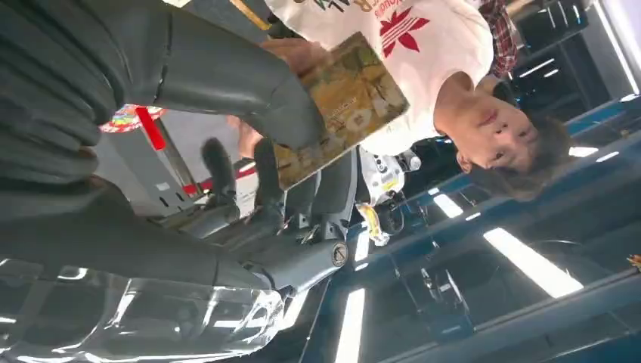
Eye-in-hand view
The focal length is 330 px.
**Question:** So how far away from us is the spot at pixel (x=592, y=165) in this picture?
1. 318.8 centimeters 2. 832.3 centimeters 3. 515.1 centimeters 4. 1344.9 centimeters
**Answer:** 1

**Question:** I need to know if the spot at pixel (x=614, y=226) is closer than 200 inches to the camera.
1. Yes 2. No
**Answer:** 1

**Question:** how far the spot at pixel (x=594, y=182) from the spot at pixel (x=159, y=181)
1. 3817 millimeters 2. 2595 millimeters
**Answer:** 1

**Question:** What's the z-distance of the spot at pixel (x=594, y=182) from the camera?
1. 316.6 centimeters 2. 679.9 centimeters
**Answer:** 1

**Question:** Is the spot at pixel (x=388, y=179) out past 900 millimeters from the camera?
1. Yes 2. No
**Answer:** 1

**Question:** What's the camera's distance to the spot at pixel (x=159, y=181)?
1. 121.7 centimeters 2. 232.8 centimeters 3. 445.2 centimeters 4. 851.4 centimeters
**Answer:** 1

